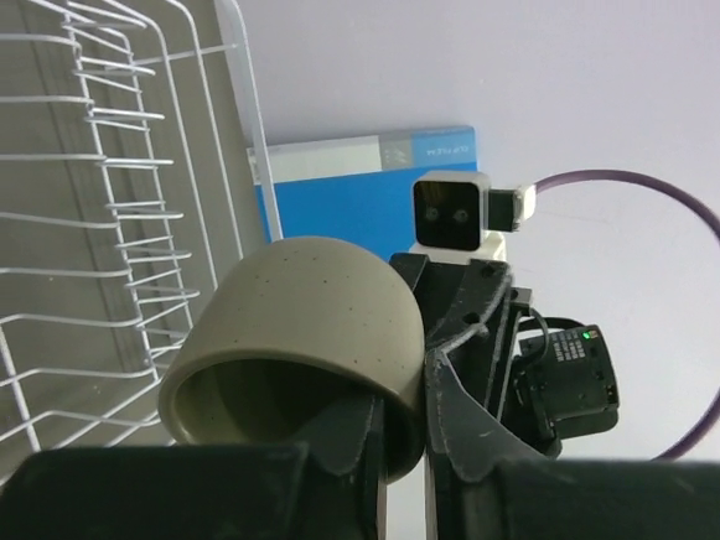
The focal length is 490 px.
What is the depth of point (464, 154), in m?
0.641
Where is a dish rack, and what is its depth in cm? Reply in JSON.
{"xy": [128, 203], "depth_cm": 39.4}
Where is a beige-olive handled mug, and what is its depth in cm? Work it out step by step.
Location: (312, 316)
Edge pixels: (192, 329), (421, 371)
Apparent size = √((421 − 192)² + (371 − 329)²) = 233 px
Physical size ≈ 5.5 cm
Depth = focal length × physical size ÷ apparent size = 490 × 5.5 ÷ 233 = 11.6 cm
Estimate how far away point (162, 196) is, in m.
0.448
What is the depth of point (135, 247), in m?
0.404
